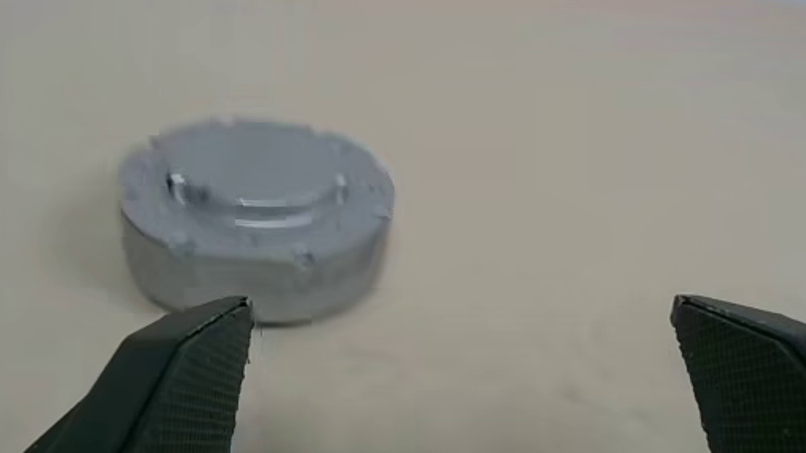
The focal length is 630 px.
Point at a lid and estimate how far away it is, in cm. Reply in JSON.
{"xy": [256, 181], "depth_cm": 17.4}
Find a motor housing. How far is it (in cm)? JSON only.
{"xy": [253, 272], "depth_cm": 16.0}
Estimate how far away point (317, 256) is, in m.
0.16
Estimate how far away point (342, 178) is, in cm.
18.6
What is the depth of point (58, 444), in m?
0.06
